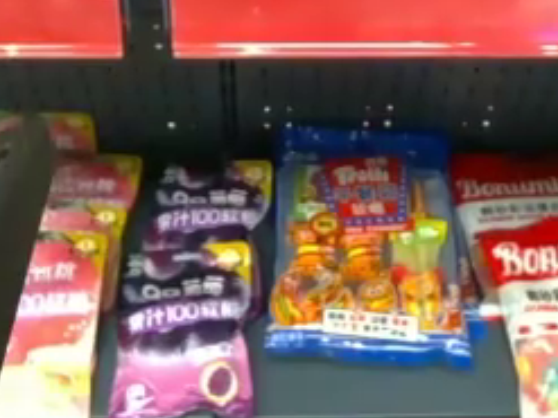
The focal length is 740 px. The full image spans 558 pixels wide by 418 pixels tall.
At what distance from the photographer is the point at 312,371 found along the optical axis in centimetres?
59.2

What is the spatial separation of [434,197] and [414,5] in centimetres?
43.1

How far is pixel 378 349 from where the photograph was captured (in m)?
0.583

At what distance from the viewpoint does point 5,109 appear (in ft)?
2.374

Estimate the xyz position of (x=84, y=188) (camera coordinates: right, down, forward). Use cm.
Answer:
(-17.9, -1.9, 69.1)

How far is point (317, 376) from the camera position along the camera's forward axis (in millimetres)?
590

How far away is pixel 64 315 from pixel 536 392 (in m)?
0.380

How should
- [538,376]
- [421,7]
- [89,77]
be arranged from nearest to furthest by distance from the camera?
[421,7] → [538,376] → [89,77]

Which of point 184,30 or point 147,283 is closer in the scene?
point 184,30

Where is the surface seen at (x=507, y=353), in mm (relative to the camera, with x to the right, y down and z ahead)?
(187, 118, 605)

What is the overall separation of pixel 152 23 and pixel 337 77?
0.447 meters

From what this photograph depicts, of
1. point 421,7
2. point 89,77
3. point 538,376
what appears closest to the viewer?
point 421,7

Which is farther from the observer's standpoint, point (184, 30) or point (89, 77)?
point (89, 77)

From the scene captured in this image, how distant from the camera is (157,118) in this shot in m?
0.728

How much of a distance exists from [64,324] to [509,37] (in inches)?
17.74

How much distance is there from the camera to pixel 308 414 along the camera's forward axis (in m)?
0.573

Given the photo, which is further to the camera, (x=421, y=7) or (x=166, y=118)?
(x=166, y=118)

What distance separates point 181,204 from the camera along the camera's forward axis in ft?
2.251

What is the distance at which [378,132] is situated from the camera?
71.9 centimetres

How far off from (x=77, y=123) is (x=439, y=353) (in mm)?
405

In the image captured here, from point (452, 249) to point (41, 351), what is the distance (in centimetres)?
35.0

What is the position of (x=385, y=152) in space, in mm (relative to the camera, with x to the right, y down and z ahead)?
(102, -54, 698)

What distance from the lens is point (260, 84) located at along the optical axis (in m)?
0.704
